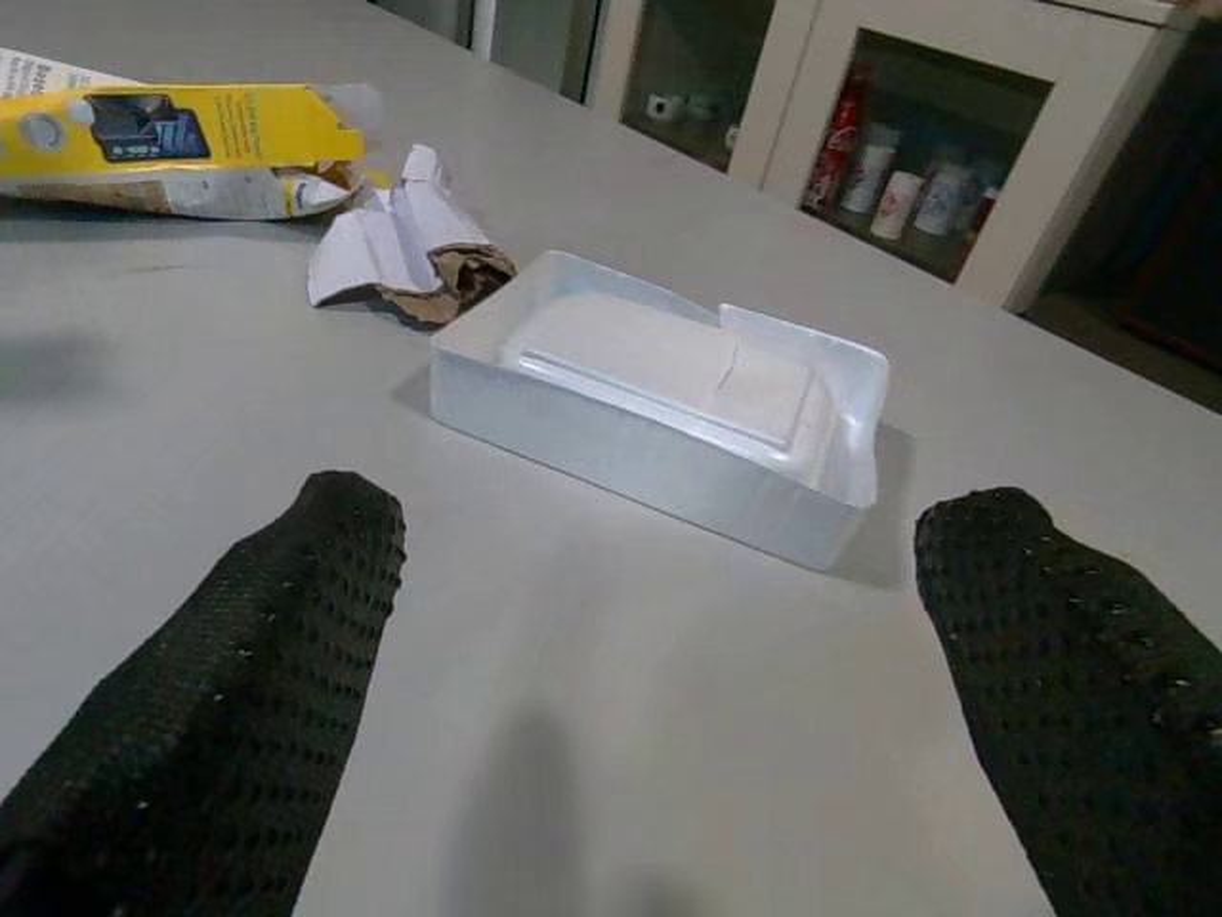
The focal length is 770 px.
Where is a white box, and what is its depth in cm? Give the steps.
Position in the image: (770, 482)
Opposite edges: (465, 316), (876, 472)
Span in pixels = √((876 - 465)² + (472 - 316)²) = 440 px
True span ≈ 15.1 cm
Distance = focal length · true span / span in pixels = 770 · 15.1 / 440 = 26.4 cm
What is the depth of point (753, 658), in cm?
21.4
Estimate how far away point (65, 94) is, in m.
0.317
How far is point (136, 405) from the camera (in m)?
0.244
